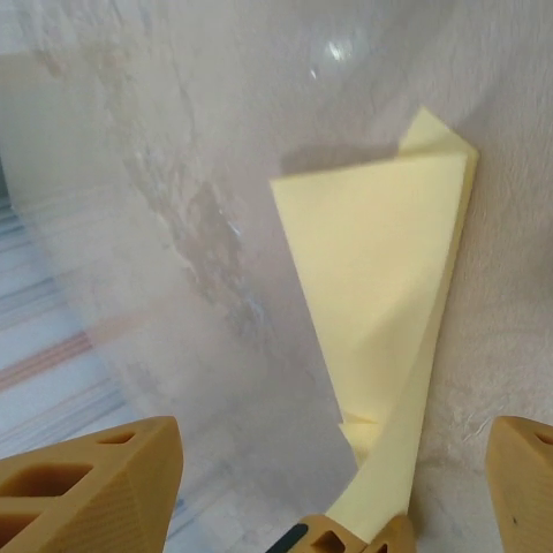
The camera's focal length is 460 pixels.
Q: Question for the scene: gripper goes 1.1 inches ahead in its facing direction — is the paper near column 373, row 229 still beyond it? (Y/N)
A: Y.
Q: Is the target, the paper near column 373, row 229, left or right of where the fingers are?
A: right
